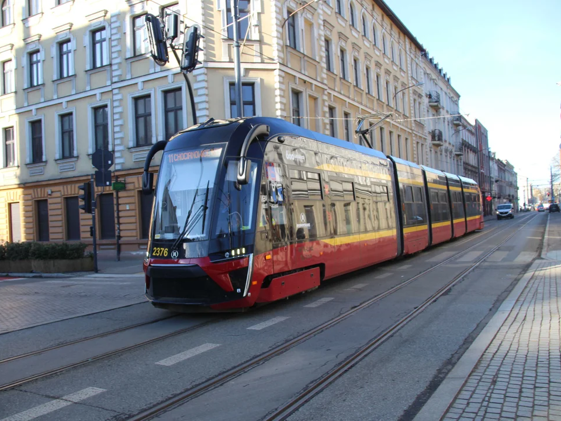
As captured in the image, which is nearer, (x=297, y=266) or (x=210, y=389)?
(x=210, y=389)

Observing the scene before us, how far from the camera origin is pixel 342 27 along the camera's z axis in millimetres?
29640

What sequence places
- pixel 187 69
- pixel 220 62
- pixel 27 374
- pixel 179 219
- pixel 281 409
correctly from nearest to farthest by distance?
1. pixel 281 409
2. pixel 27 374
3. pixel 179 219
4. pixel 187 69
5. pixel 220 62

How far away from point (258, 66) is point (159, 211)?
48.8ft

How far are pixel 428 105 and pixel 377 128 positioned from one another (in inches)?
760

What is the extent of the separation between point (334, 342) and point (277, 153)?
3.65 metres

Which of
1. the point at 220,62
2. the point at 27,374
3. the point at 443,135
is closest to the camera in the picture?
the point at 27,374

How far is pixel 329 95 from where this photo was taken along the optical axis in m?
27.0

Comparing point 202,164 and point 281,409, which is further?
point 202,164

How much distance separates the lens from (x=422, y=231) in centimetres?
1699

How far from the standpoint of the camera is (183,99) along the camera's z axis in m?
21.1

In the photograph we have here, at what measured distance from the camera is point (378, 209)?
517 inches

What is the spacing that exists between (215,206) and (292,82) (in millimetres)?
16689

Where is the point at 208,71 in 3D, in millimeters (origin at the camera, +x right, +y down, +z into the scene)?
(-3053, -5940, 20739)

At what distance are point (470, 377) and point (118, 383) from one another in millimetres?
3424

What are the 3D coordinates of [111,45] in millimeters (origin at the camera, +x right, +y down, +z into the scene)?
(-7978, -7812, 22906)

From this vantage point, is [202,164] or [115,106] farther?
[115,106]

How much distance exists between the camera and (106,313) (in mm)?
9267

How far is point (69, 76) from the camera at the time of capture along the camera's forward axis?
2466cm

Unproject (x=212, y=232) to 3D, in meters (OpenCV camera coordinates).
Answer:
(-1.04, 0.33, 7.41)

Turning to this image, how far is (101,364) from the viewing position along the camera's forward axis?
565 cm

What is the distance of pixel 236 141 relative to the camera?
7.85 m

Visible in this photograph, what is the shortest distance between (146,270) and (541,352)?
568 cm
